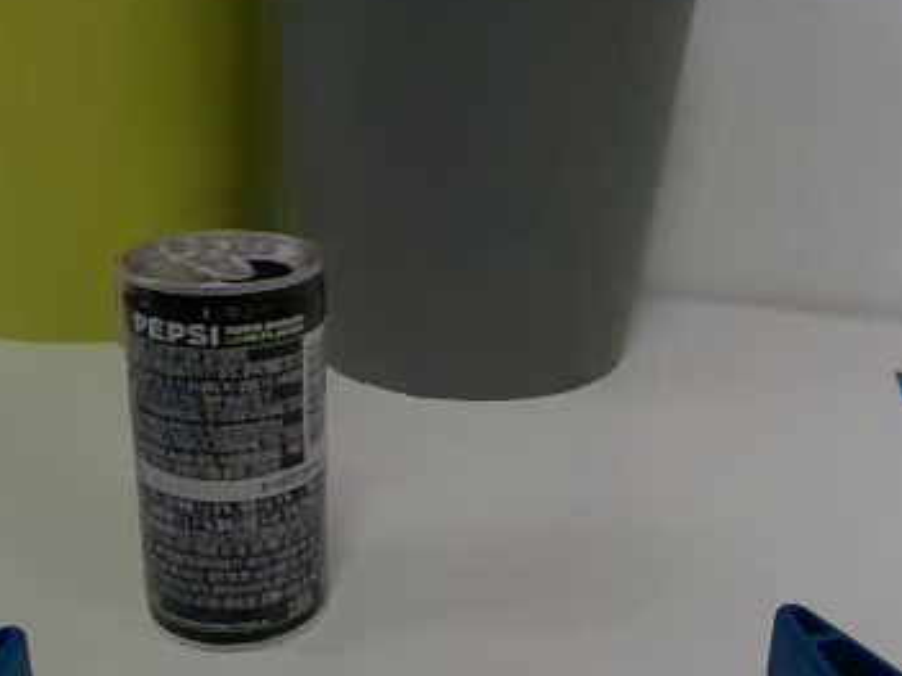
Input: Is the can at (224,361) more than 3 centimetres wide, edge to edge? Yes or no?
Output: yes
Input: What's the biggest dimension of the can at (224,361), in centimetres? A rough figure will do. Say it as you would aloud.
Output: eleven centimetres
